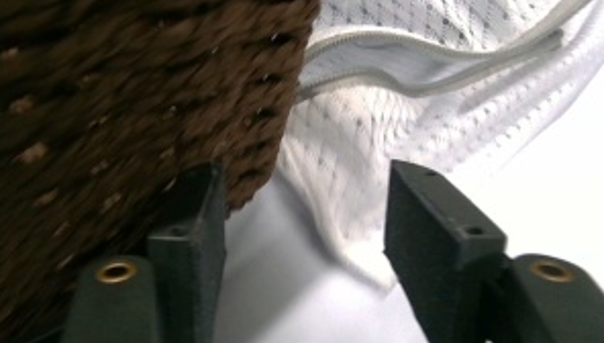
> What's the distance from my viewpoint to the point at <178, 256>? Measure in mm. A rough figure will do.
73 mm
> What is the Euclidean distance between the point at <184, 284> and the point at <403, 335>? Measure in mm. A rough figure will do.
90 mm
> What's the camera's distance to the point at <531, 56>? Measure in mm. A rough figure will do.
217 mm
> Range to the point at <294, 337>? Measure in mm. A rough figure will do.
135 mm
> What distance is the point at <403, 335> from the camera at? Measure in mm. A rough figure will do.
140 mm
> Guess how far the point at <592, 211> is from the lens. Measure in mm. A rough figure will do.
197 mm
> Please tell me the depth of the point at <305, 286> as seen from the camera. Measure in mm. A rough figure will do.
144 mm
